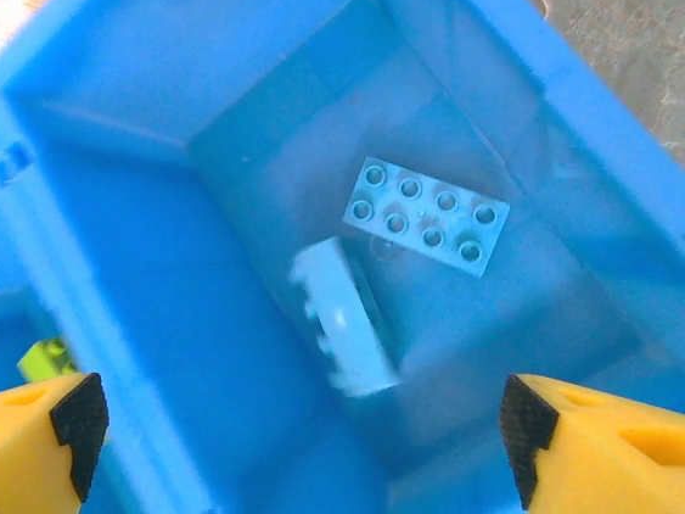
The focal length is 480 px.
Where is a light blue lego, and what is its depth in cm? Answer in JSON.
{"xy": [427, 216], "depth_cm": 20.3}
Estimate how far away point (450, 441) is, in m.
0.214
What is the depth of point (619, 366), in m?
0.192
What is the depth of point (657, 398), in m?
0.162
